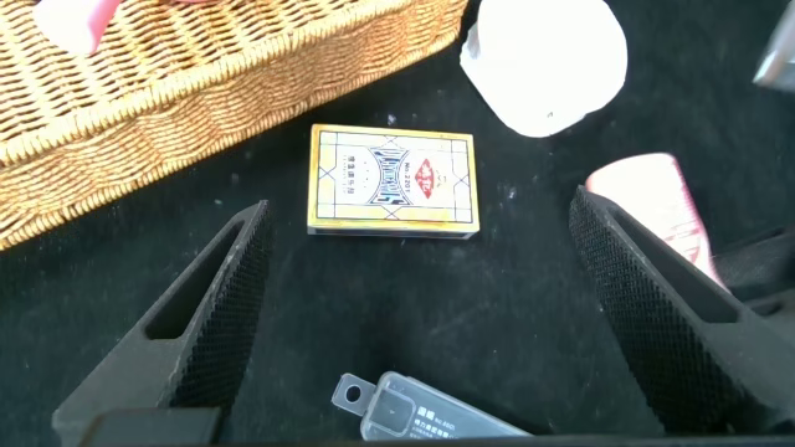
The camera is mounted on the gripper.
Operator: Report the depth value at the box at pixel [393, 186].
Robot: 0.226 metres.
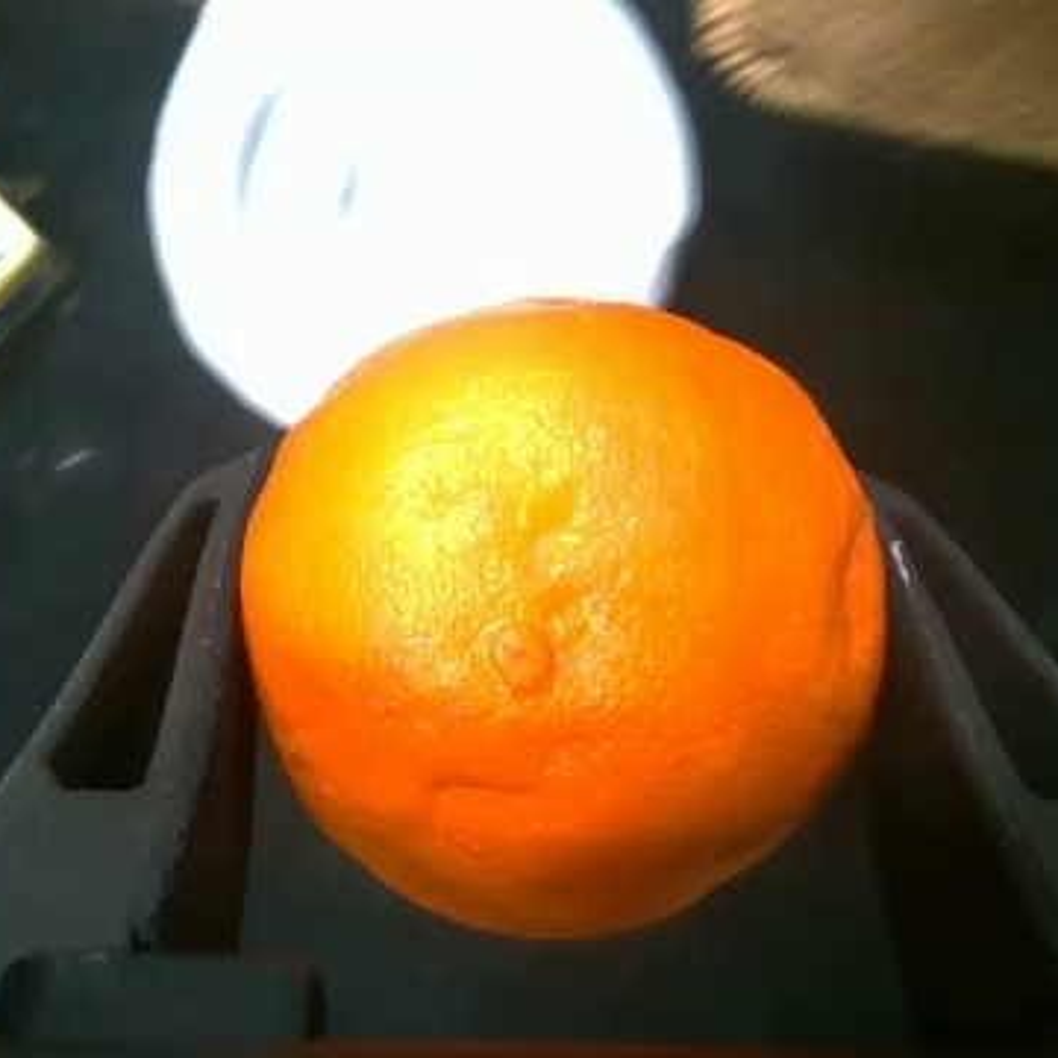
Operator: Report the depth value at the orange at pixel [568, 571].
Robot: 0.081 metres.
